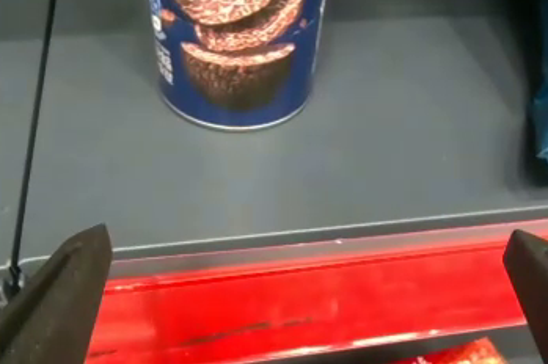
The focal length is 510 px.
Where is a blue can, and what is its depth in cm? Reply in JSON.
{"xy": [234, 24], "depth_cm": 18.2}
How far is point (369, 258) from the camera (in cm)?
18.2
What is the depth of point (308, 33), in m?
0.195
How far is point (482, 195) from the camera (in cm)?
20.1
